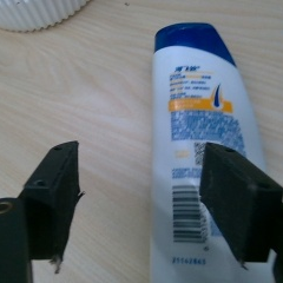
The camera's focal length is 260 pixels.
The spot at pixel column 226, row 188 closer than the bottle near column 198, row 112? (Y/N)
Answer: Y
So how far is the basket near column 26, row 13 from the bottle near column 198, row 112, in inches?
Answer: 6.9 in
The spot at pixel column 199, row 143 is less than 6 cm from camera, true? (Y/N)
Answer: N
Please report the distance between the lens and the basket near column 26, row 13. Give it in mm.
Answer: 212 mm
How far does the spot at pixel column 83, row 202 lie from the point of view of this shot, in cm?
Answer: 16.1 cm
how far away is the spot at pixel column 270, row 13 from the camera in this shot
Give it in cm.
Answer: 21.6 cm
